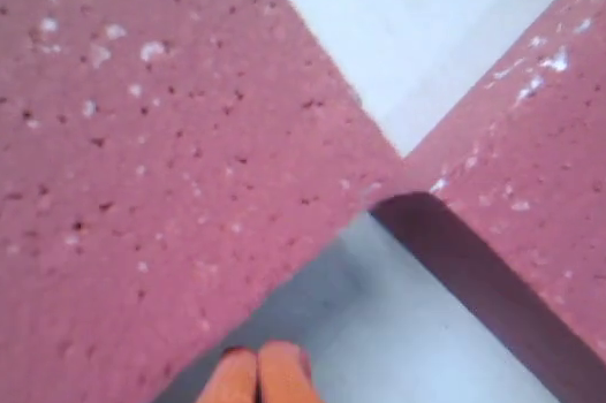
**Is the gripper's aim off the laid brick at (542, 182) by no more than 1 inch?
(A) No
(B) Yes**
A

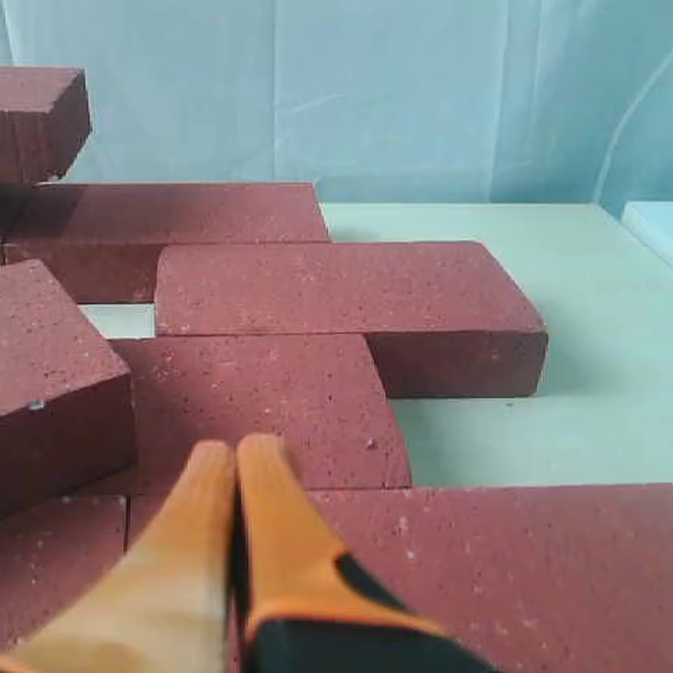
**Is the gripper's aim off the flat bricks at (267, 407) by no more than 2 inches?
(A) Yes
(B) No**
B

